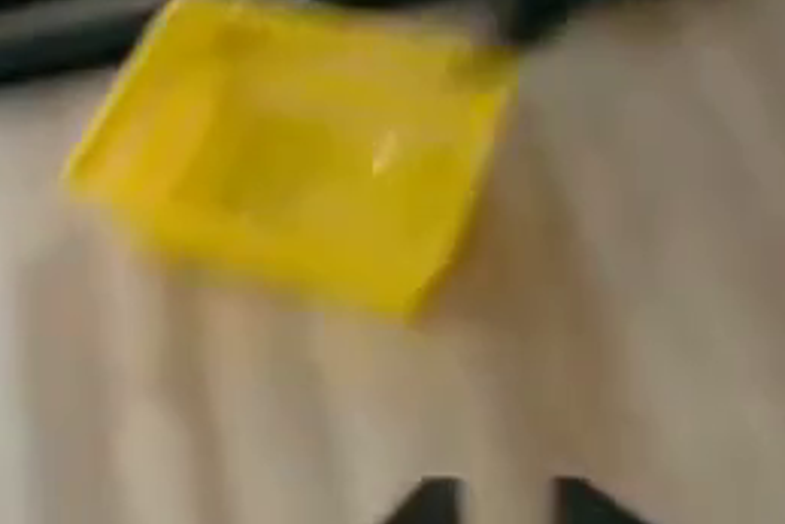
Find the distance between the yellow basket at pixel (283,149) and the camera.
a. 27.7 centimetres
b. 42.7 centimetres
b. 42.7 centimetres
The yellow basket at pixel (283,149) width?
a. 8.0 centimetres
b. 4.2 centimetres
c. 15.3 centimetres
c. 15.3 centimetres
